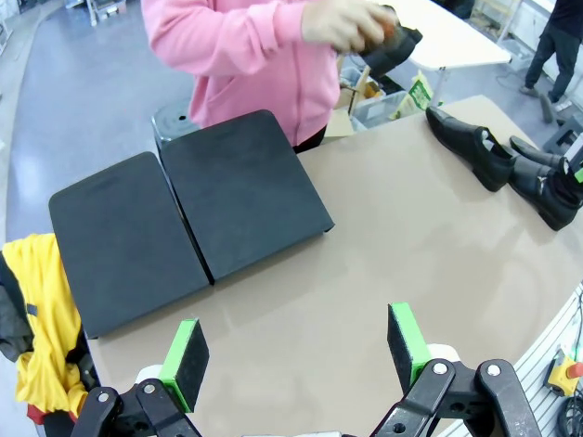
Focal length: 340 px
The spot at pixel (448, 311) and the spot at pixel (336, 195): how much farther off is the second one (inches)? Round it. By about 5in.
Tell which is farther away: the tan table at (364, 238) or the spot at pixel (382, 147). The spot at pixel (382, 147) is more distant.
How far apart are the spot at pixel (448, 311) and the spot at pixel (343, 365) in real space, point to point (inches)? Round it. Around 9in, point to point.
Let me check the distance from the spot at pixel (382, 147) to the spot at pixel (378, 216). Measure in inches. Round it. Estimated: 7in.
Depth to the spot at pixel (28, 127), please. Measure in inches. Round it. I'd estimate 81in.
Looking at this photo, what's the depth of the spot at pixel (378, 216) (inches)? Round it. Its depth is about 25in.
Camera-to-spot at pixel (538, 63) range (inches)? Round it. Depth: 90in.
